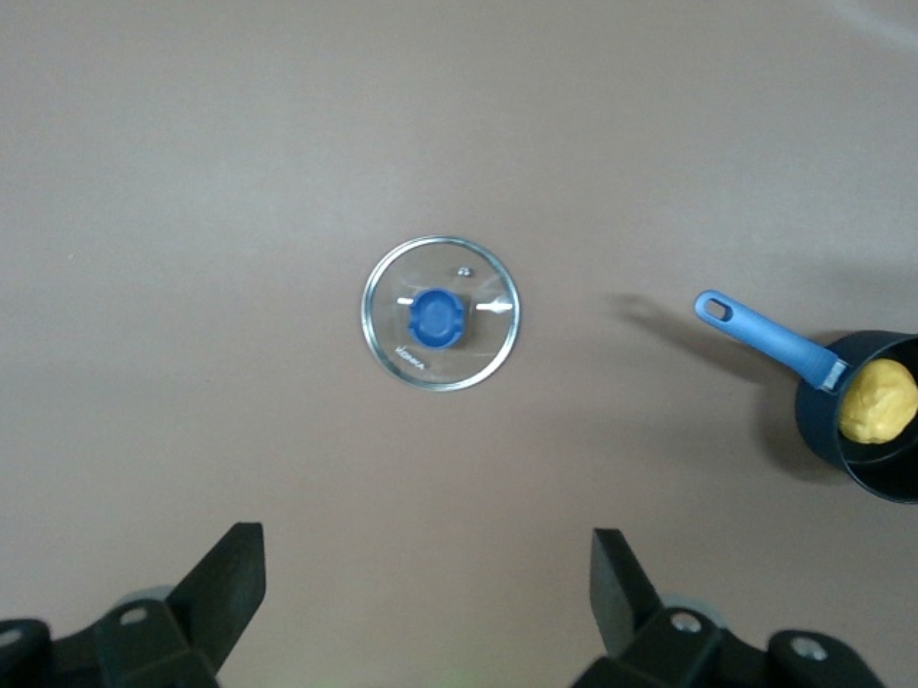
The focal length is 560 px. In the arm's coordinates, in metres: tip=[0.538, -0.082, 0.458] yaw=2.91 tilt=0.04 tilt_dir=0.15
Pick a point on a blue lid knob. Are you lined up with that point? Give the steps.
Blue lid knob: pixel (438, 311)
Going straight down, the gripper lands at: (469, 363)
Error right in the picture ≈ -0.029 m
Error up in the picture ≈ 0.061 m
Picture right, in the arm's axes = (cos(yaw), sin(yaw)) = (cos(2.91), sin(2.91)) = (-0.973, 0.230)
Picture up, in the arm's axes = (-sin(yaw), cos(yaw)) = (-0.230, -0.973)
Move = error right * picture right + error up * picture up = -0.029 * (-0.973, 0.230) + 0.061 * (-0.230, -0.973) = (0.014, -0.066) m
Goal = tip + move = (0.538, -0.082) + (0.014, -0.066) = (0.552, -0.148) m
Length of the move = sqrt(0.014^2 + (-0.066)^2) = 0.067 m
Lined up (within 0.02 m)? 0.067 >= 0.02, so no
